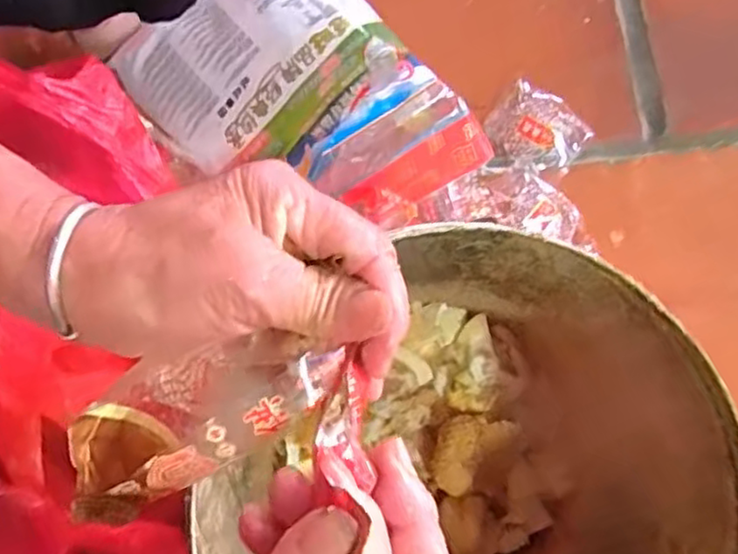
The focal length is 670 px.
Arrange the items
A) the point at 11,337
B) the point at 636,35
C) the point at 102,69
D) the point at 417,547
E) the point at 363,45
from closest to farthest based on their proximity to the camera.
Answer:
the point at 417,547, the point at 102,69, the point at 11,337, the point at 363,45, the point at 636,35

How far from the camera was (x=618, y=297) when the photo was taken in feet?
1.269

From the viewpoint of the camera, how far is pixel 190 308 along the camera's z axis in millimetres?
210

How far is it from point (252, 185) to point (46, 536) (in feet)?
1.194

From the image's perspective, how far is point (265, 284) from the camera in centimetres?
21.4

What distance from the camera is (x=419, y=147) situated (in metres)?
0.587

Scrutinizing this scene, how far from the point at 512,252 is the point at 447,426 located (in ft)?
0.604

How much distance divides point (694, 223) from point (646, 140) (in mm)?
100

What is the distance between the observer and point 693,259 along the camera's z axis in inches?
27.27

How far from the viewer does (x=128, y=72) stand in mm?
627

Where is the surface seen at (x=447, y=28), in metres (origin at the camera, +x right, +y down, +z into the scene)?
(0.088, -0.280, 0.758)

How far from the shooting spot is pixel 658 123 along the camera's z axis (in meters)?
0.675

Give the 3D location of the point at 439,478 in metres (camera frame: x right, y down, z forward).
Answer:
(0.053, 0.151, 0.505)

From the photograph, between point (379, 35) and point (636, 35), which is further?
point (636, 35)

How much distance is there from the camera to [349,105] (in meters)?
0.563

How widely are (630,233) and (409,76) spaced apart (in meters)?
0.288

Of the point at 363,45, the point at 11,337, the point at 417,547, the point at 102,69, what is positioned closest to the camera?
the point at 417,547

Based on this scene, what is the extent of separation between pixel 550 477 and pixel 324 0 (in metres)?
0.445

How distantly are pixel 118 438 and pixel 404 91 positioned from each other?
1.335 ft

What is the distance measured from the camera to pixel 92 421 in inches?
9.63

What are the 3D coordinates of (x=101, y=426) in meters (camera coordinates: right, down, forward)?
(-0.099, 0.055, 0.249)

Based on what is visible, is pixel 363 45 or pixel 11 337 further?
pixel 363 45
